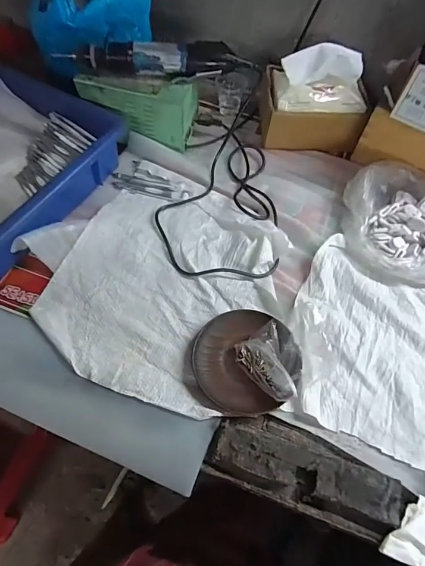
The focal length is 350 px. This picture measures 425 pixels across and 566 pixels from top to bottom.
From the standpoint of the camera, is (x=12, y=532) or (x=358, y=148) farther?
(x=12, y=532)

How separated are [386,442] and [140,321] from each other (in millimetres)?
297

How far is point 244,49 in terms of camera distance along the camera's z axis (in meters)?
0.610

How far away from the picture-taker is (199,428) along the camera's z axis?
36.2cm

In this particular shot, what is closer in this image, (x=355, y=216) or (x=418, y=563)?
(x=418, y=563)

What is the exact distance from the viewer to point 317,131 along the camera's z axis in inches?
21.23

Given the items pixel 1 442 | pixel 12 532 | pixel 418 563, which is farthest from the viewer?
pixel 1 442

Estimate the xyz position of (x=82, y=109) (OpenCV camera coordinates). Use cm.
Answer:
(-21.4, -28.6, 58.1)

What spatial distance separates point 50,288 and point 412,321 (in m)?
0.444

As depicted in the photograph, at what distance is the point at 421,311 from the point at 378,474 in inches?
7.98

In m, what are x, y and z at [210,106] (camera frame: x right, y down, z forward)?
(-0.004, -0.307, 0.611)

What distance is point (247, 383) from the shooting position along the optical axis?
1.254ft

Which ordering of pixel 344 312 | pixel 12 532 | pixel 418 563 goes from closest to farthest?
1. pixel 418 563
2. pixel 344 312
3. pixel 12 532

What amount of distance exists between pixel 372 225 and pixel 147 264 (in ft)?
1.029

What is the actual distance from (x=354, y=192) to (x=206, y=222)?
0.210 meters

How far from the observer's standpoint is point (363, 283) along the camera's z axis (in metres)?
0.443

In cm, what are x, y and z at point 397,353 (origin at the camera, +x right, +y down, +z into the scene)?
(21.5, 8.2, 40.8)

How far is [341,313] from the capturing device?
1.410 feet

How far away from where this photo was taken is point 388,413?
38.0 cm

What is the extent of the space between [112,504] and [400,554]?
747 millimetres

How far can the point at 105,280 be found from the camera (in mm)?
444

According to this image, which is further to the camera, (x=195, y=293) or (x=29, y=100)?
(x=29, y=100)

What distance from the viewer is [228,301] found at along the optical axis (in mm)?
435
